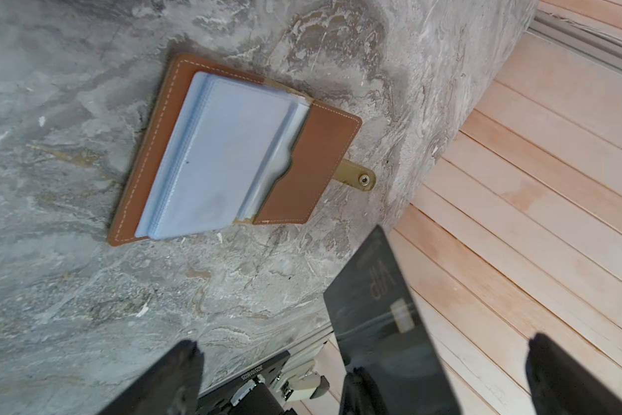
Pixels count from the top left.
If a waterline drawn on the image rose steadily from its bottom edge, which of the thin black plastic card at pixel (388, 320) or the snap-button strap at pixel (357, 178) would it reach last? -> The snap-button strap.
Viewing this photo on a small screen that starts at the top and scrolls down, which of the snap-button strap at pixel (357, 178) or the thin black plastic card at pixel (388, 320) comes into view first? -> The snap-button strap.
